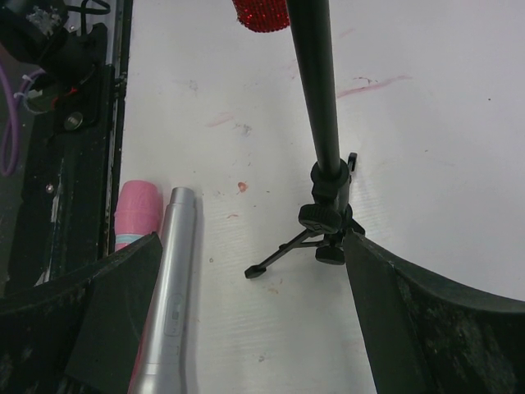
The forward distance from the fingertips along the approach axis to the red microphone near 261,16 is 9.5 centimetres.
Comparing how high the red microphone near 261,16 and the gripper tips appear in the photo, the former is higher.
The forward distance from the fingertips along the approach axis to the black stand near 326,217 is 1.4 centimetres.
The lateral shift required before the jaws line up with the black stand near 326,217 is 3.7 centimetres right.
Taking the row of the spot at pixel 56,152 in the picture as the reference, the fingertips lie below it.
